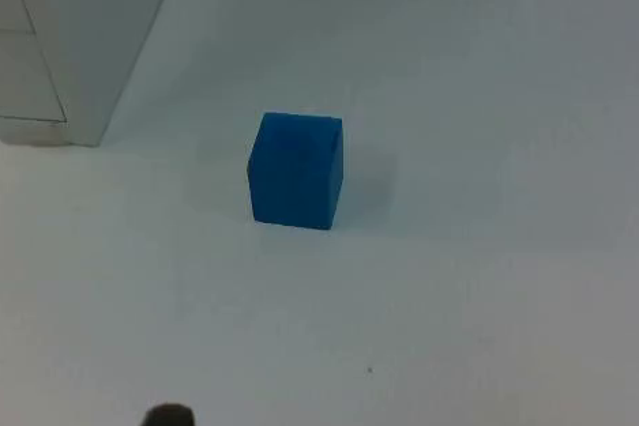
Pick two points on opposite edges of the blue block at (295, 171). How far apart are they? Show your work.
Real size ~ 6.8 cm
Opposite edges: (291, 225), (300, 115)
Size in pixels = sqrt((300 - 291)**2 + (225 - 115)**2) = 110 px
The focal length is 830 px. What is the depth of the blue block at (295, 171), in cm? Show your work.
Distance from the camera = focal length * real size / size in pixels = 830 * 6.8 / 110 = 51.3 cm
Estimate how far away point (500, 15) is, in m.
0.64
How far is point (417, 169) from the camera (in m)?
0.54
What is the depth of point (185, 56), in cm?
64.4
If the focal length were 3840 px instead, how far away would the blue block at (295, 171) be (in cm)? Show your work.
Distance from the camera = focal length * real size / size in pixels = 3840 * 6.8 / 110 = 237.4 cm
